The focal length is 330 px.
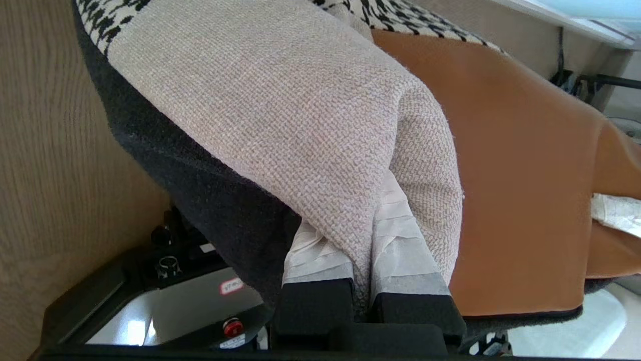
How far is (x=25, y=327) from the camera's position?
535 mm

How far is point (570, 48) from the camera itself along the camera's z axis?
4.661 ft

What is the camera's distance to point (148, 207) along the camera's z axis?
593 mm

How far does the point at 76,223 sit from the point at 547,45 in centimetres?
170.2

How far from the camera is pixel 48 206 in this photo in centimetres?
49.7

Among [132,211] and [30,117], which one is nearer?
[30,117]

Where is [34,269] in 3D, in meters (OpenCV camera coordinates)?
(-0.458, 0.137, 0.517)

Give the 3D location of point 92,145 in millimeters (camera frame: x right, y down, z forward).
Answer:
(-355, -59, 502)

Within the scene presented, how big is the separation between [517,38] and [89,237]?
4.797 feet

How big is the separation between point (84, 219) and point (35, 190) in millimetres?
80

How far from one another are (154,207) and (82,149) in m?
0.15

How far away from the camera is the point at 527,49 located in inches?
50.75

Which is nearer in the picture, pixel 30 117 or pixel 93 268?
pixel 30 117

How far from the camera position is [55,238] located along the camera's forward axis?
0.52 meters

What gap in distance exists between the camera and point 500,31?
1.14 metres

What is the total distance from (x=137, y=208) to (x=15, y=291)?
0.21 meters

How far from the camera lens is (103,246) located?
567 millimetres

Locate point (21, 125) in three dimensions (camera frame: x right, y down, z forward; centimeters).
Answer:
(-41.0, -7.9, 44.3)

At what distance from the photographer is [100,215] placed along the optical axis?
548 mm

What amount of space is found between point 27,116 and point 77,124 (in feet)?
0.18
